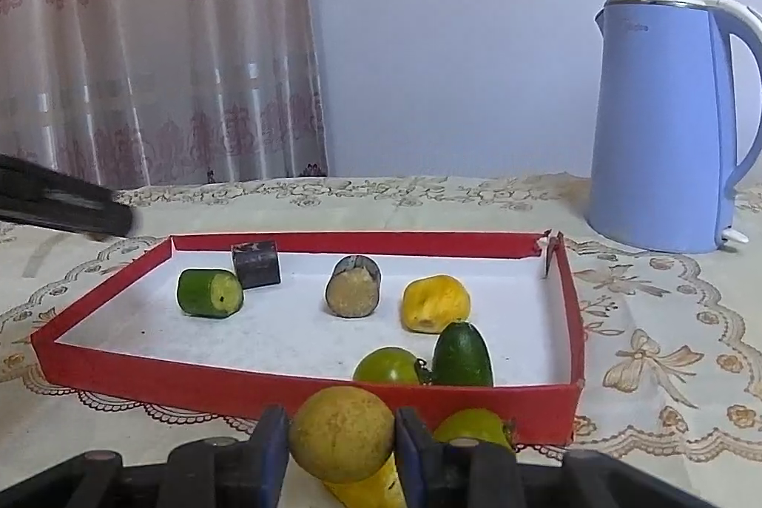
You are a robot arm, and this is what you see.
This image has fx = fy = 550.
Question: which of the green cylinder chunk at x=209, y=293 and the bigger smooth yellow-green round fruit at x=342, y=434 does the camera see from farther away
Answer: The green cylinder chunk is farther.

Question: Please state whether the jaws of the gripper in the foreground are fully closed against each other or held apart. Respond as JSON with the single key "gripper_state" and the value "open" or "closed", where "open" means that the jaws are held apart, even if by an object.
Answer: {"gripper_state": "open"}

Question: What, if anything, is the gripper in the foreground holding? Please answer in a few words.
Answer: A round, brownish-yellow object

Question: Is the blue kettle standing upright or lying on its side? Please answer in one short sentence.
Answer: The blue kettle is standing upright.

